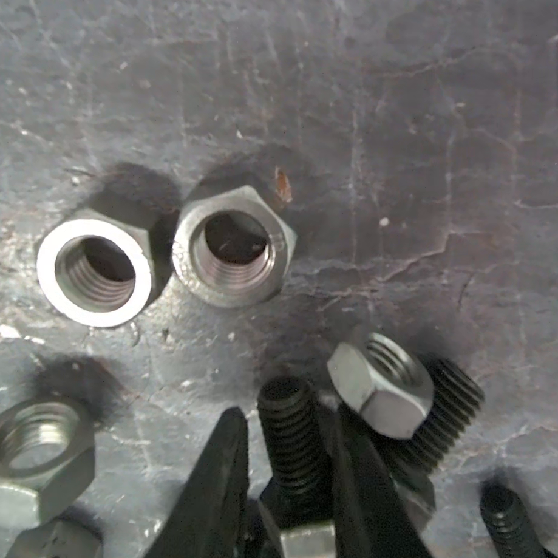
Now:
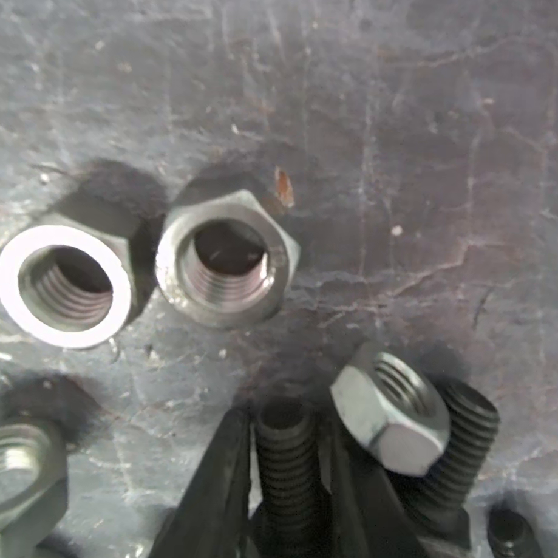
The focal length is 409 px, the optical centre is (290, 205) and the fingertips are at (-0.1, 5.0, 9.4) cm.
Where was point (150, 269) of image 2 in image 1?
[167, 257]
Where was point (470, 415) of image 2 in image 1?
[456, 389]
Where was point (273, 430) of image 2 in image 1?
[273, 402]
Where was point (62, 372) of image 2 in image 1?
[89, 355]
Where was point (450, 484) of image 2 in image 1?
[434, 447]
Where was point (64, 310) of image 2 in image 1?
[92, 294]
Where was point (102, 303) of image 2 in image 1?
[125, 289]
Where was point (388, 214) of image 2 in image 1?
[376, 207]
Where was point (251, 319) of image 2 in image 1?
[254, 298]
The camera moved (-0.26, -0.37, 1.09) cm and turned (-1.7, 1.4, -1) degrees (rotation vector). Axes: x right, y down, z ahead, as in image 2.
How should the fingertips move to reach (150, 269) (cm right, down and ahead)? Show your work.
Match in image 1: (167, 257)
Lens distortion: small
Corrected for the turn = (167, 257) rotated by (1.7, -1.4, 1) degrees = (156, 243)
Shift in y = 243 - 269 = -26 px
Pixels from centre = 243 - 205 = 38 px
Depth = (focal length · move down - pixels from centre · move ahead) / shift = (409 · (-0.37) - 38 · 1.09) / (-26) = (-151.33 - 41.42) / (-26) = -192.75 / (-26) = 7.4 cm
Right of the camera = (x - centre x) · depth / focal length = (150 - 290) · 7.4 / 409 = -2.5 cm
Down from the camera = (y - centre y) · depth / focal length = (269 - 205) · 7.4 / 409 = 1.2 cm
From the fingertips = (right, down, depth) - fingertips = (-2.5, 1.2, 7.4) - (-0.1, 5.0, 9.4) = (-2.4, -3.8, -2.0) cm
Is that point where the fingertips would close? no
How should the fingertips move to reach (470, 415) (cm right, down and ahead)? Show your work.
Match in image 1: (456, 389)
Lens distortion: small
Corrected for the turn = (456, 389) rotated by (1.7, -1.4, 1) degrees = (439, 376)
Shift in y = 376 - 415 = -39 px
Pixels from centre = 376 - 205 = 171 px
Depth = (focal length · move down - pixels from centre · move ahead) / shift = (409 · (-0.37) - 171 · 1.09) / (-39) = (-151.33 - 186.39) / (-39) = -337.72 / (-39) = 8.7 cm
Right of the camera ≈ 3.8 cm
Down from the camera ≈ 4.2 cm
From the fingertips = (right, down, depth) - fingertips = (3.8, 4.2, 8.7) - (-0.1, 5.0, 9.4) = (3.9, -0.8, -0.7) cm
Is that point where the fingertips would close? maybe
